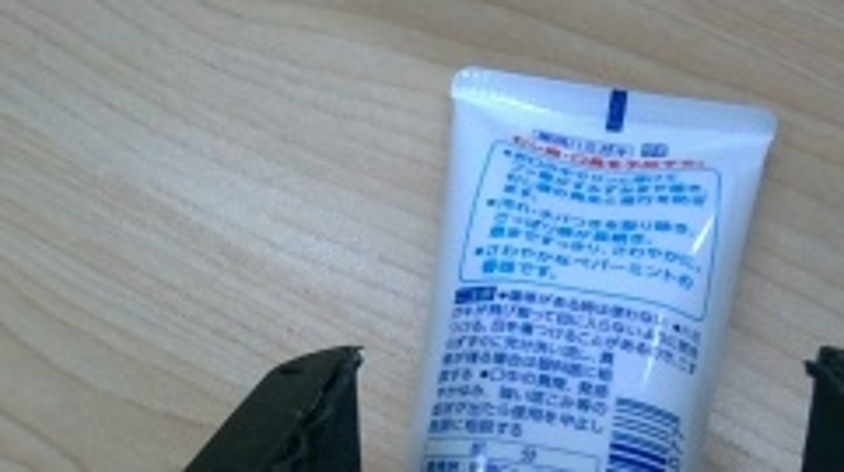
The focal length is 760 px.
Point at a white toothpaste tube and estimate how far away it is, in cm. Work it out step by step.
Position in the image: (565, 403)
Edges: (417, 417), (694, 457)
Apparent size = √((694 - 417)² + (457 - 417)²) = 280 px
Actual size ≈ 4.2 cm
Depth = focal length × actual size / apparent size = 760 × 4.2 / 280 = 11.4 cm
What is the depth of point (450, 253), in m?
0.128
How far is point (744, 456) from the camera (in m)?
0.135
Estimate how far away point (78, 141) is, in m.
0.159
